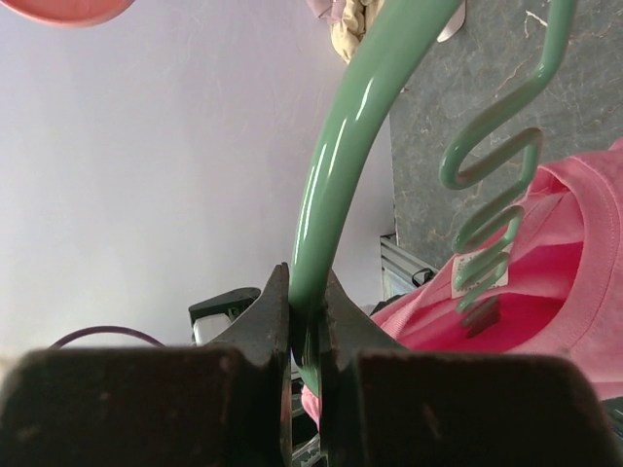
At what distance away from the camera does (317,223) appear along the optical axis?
0.291ft

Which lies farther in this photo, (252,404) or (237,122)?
(237,122)

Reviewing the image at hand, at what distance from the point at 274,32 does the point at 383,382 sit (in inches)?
31.73

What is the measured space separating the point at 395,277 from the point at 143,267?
52.0 cm

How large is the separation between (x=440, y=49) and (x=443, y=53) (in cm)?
1.2

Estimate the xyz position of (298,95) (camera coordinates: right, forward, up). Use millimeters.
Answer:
(-26, 761, 279)

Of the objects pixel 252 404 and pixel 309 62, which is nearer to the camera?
pixel 252 404

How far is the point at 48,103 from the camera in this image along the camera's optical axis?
2.193 ft

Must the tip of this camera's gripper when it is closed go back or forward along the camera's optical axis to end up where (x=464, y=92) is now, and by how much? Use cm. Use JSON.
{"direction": "forward", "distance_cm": 34.1}

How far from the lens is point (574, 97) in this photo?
34.0 cm

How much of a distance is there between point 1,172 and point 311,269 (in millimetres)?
811

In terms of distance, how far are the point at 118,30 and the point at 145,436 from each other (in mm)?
815

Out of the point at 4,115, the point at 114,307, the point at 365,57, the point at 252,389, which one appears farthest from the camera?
the point at 114,307

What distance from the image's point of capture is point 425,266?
0.67m

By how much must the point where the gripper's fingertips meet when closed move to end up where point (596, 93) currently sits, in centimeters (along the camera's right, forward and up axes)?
(24.4, 17.1, 13.7)

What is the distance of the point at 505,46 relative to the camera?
410 mm

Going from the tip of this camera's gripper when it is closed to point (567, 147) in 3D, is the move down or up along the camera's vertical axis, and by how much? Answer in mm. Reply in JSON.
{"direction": "up", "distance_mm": 99}

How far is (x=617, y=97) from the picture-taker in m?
0.30

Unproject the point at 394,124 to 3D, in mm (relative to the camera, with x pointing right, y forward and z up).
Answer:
(155, 704, 205)

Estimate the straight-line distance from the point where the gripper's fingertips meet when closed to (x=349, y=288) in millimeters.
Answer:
740

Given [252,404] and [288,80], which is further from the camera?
[288,80]

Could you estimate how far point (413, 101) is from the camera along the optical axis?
2.044ft

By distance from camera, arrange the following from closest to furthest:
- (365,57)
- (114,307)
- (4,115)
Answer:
(365,57) → (4,115) → (114,307)

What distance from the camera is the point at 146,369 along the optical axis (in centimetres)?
3.3

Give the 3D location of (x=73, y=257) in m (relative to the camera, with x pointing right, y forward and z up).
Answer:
(-0.464, 0.734, -0.044)

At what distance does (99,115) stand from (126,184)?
131mm

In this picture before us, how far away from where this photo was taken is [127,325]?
2.574 ft
